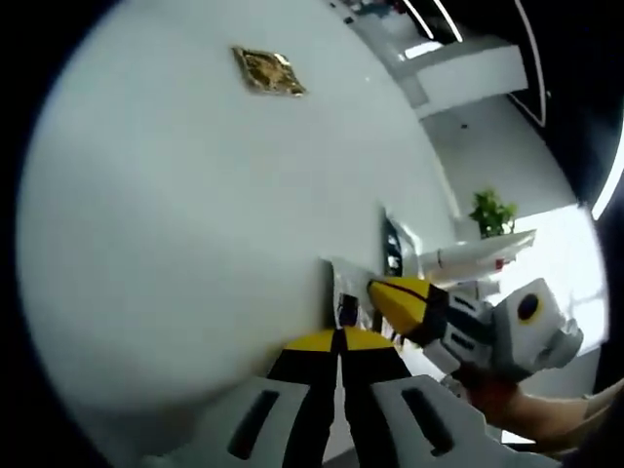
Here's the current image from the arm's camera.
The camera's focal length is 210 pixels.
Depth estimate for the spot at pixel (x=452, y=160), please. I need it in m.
About 2.346 m.
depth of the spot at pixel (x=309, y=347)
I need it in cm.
About 8.9 cm.
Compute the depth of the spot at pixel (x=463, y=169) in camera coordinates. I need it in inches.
About 88.2 in.
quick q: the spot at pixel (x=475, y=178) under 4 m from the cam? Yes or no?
Yes.
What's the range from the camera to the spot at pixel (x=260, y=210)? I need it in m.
About 0.104 m.
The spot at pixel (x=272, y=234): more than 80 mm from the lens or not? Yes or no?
Yes.
